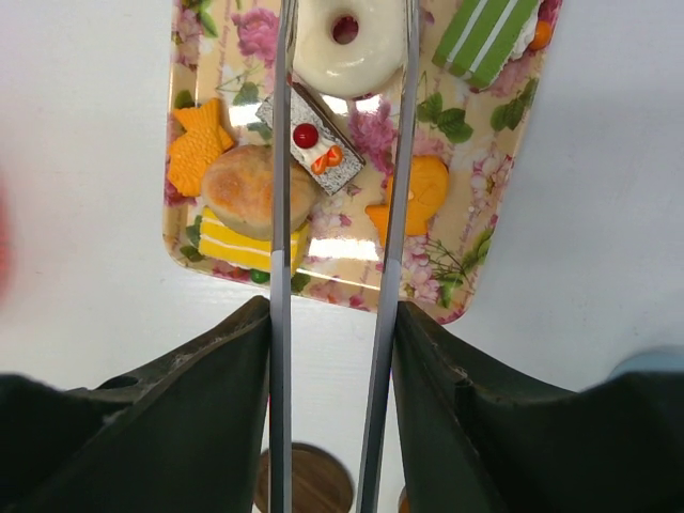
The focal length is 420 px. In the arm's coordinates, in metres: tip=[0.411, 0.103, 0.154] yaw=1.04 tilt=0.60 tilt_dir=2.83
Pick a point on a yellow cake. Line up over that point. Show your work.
Yellow cake: at (224, 245)
Where the gripper would land: (366, 224)
Error right in the image: about -0.088 m
Error up in the image: about -0.011 m
Image right, in the arm's axes = (cos(yaw), sin(yaw)) = (cos(1.04), sin(1.04)) = (0.506, 0.862)
Image up, in the arm's axes = (-sin(yaw), cos(yaw)) = (-0.862, 0.506)
Move = error right * image right + error up * image up = -0.088 * (0.506, 0.862) + (-0.011) * (-0.862, 0.506) = (-0.035, -0.081) m
Goal = tip + move = (0.411, 0.103) + (-0.035, -0.081) = (0.376, 0.022) m
Length of the move = sqrt((-0.035)^2 + (-0.081)^2) = 0.088 m
Lined up before moving (within 0.02 m)? 0.088 >= 0.02, so no
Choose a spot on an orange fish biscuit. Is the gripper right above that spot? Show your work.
Orange fish biscuit: at (205, 141)
Where the gripper would land: (366, 224)
Error right in the image: about -0.100 m
Error up in the image: about 0.052 m
Image right, in the arm's axes = (cos(yaw), sin(yaw)) = (cos(1.04), sin(1.04)) = (0.506, 0.862)
Image up, in the arm's axes = (-sin(yaw), cos(yaw)) = (-0.862, 0.506)
Move = error right * image right + error up * image up = -0.100 * (0.506, 0.862) + 0.052 * (-0.862, 0.506) = (-0.095, -0.060) m
Goal = tip + move = (0.411, 0.103) + (-0.095, -0.060) = (0.316, 0.043) m
Length of the move = sqrt((-0.095)^2 + (-0.060)^2) = 0.112 m
Lined up (within 0.02 m)? 0.112 >= 0.02, so no
